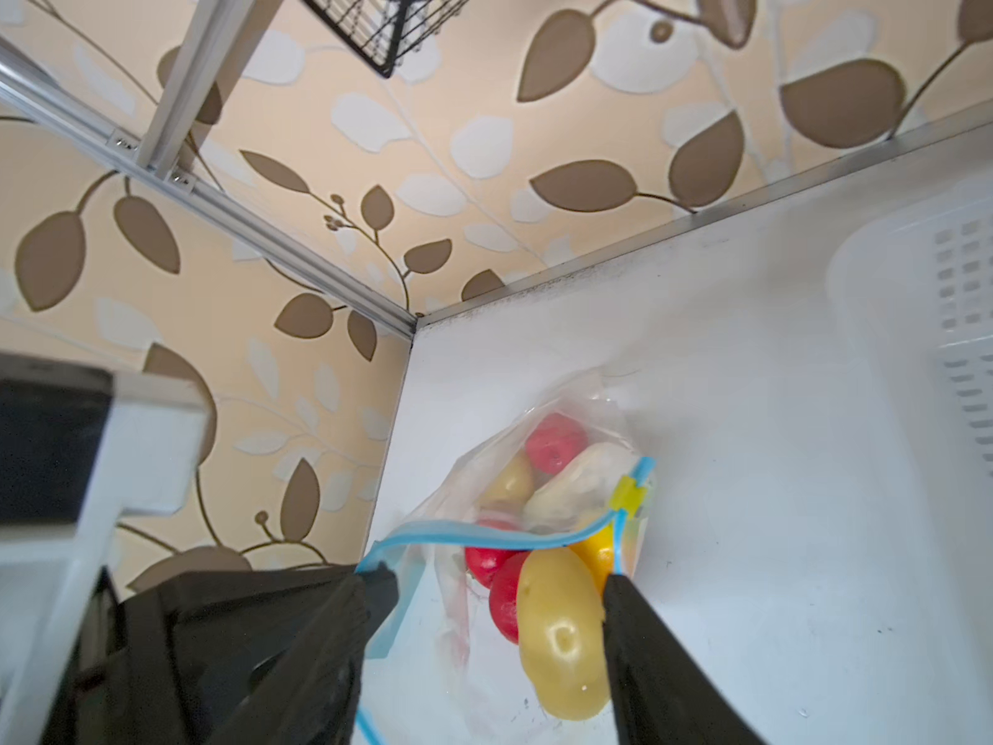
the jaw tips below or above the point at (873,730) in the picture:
above
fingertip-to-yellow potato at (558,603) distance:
197 mm
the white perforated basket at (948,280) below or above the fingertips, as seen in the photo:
above
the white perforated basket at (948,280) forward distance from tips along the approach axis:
175 mm
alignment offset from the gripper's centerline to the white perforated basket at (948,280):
right by 276 mm; up by 17 mm
